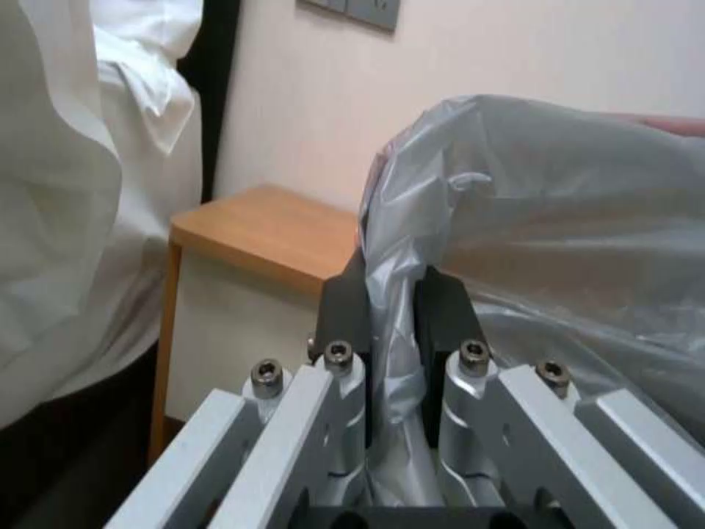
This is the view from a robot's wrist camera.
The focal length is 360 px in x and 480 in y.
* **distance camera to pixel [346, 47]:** 61.3 cm
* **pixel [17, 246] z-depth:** 18.3 cm
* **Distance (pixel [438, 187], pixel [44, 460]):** 43.5 cm
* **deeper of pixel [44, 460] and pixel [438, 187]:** pixel [44, 460]
